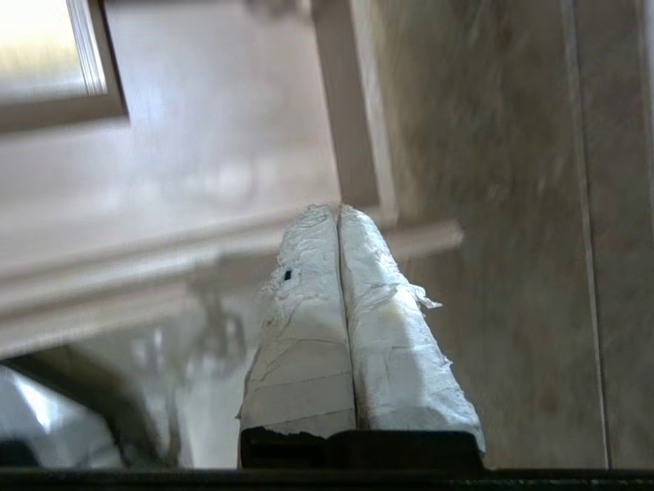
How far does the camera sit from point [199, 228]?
21.6 inches
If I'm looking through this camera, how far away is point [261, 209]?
22.5 inches
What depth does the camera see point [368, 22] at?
18.2 inches
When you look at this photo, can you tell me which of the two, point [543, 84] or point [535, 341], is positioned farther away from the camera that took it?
point [535, 341]
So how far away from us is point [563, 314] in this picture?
17.5 inches
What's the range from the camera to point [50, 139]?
18.8 inches
